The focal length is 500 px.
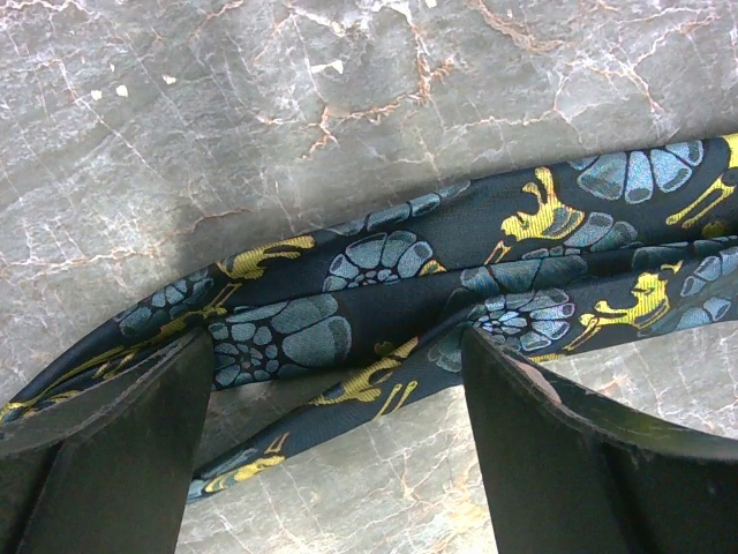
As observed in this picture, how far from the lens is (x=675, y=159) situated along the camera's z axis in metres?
0.151

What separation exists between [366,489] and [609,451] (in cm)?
11.4

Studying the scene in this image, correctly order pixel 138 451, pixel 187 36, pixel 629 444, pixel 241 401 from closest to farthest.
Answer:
pixel 629 444 → pixel 138 451 → pixel 187 36 → pixel 241 401

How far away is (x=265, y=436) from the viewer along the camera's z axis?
15.2cm

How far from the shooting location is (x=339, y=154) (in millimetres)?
146

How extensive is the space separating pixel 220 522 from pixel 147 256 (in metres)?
0.091

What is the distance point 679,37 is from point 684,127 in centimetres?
2.6

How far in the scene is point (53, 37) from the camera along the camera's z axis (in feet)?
0.428

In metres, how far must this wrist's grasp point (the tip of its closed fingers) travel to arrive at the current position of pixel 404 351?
0.021

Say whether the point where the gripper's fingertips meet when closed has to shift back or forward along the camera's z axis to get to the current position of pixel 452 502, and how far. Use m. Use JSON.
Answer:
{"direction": "forward", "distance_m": 0.022}

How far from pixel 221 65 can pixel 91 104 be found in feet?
0.125

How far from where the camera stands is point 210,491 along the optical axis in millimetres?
154

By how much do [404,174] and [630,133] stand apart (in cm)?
7.1

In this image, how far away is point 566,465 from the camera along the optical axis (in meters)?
0.081

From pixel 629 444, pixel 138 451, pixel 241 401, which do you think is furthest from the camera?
pixel 241 401

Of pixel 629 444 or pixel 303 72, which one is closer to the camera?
pixel 629 444

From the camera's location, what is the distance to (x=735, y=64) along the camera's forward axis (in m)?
0.156

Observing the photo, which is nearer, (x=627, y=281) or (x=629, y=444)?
(x=629, y=444)

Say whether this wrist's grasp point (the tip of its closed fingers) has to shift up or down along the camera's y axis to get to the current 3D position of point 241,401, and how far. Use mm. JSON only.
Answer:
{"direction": "down", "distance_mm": 20}

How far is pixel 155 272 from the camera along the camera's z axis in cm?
14.5

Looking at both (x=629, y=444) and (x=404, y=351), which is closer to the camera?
(x=629, y=444)

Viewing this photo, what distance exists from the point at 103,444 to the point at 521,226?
0.397 ft

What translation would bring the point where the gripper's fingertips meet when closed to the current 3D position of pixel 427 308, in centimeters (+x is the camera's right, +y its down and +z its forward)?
(2.8, -1.0, 0.2)

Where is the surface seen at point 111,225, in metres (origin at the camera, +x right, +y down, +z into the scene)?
(-0.075, -0.015, 0.141)

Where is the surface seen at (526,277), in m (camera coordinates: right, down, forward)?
(0.047, 0.000, 0.153)

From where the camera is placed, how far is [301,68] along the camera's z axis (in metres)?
0.140

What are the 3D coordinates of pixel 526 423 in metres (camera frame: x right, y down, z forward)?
(0.030, 0.028, 0.098)
